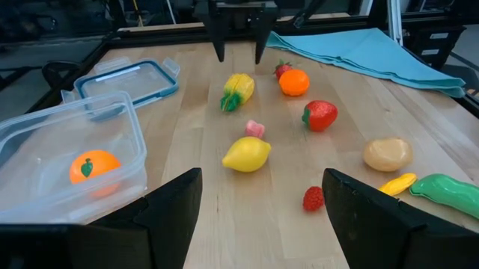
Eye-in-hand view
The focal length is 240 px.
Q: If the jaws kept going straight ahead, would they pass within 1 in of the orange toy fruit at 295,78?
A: Nope.
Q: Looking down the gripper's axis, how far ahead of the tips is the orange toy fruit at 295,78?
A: 13.1 in.
